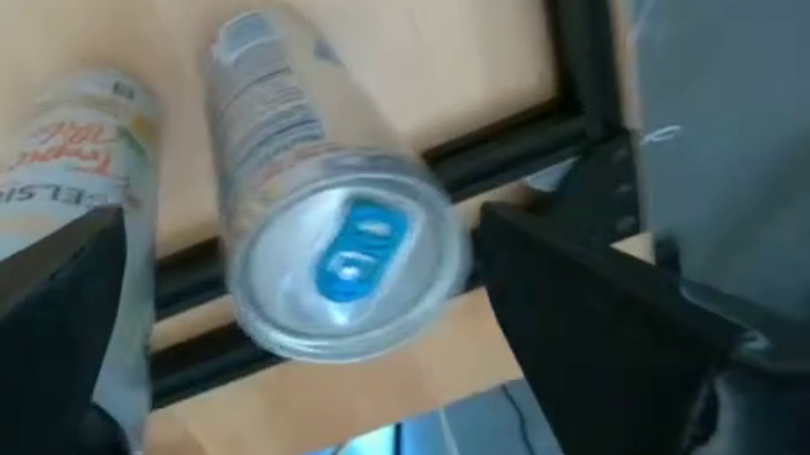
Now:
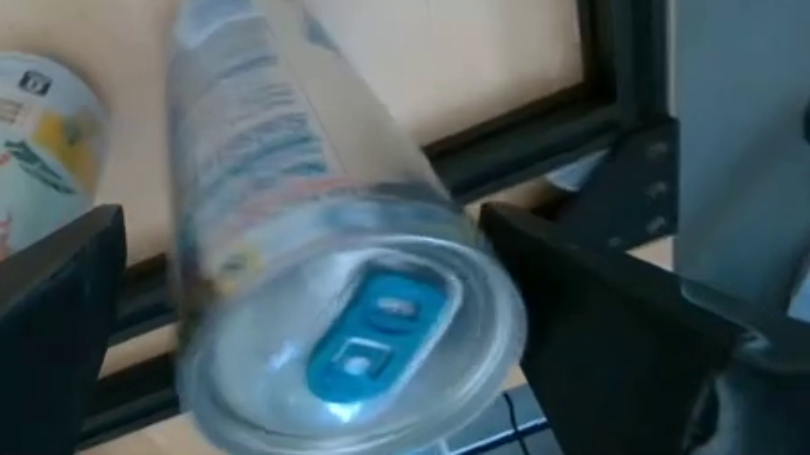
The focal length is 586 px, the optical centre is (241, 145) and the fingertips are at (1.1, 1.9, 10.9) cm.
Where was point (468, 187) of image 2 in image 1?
[460, 185]
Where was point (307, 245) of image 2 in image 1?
[312, 181]
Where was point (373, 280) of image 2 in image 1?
[357, 209]
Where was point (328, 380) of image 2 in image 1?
[330, 285]
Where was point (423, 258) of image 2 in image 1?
[392, 193]
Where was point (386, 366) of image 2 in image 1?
[372, 274]
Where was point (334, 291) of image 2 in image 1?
[330, 219]
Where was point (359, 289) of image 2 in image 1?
[347, 216]
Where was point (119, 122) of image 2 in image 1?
[172, 125]
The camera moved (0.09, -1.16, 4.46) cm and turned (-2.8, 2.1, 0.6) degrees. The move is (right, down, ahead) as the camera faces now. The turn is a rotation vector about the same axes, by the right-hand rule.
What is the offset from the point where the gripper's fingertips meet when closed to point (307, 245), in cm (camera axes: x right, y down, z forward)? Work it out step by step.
Same point in image 1: (312, 181)
Lens distortion: small
Without the rotation = (312, 181) rotated by (2.8, -2.1, -0.6) degrees = (290, 152)
Disparity in y = 152 - 245 = -93 px
Pixels from centre = 152 - 145 = 7 px
Depth = (focal length * move down - pixels from centre * move ahead) / disparity = (586 * (-1.16) - 7 * 4.46) / (-93) = (-679.76 - 31.22) / (-93) = -710.98 / (-93) = 7.6 cm
Right of the camera = (x - centre x) * depth / focal length = (307 - 241) * 7.6 / 586 = 0.9 cm
Down from the camera = (y - centre y) * depth / focal length = (245 - 145) * 7.6 / 586 = 1.3 cm
Offset = (right, down, depth) - fingertips = (0.9, 1.3, 7.6) - (1.1, 1.9, 10.9) = (-0.2, -0.6, -3.3) cm
Between the fingers? maybe
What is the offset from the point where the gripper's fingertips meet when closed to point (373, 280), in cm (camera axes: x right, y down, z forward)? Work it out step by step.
Same point in image 1: (357, 209)
Lens distortion: small
Without the rotation = (357, 209) rotated by (2.8, -2.1, -0.6) degrees = (335, 179)
Disparity in y = 179 - 280 = -101 px
Pixels from centre = 179 - 145 = 34 px
Depth = (focal length * move down - pixels from centre * move ahead) / disparity = (586 * (-1.16) - 34 * 4.46) / (-101) = (-679.76 - 151.64) / (-101) = -831.4 / (-101) = 8.2 cm
Right of the camera = (x - centre x) * depth / focal length = (373 - 241) * 8.2 / 586 = 1.8 cm
Down from the camera = (y - centre y) * depth / focal length = (280 - 145) * 8.2 / 586 = 1.9 cm
Offset = (right, down, depth) - fingertips = (1.8, 1.9, 8.2) - (1.1, 1.9, 10.9) = (0.7, 0.0, -2.7) cm
Between the fingers? maybe
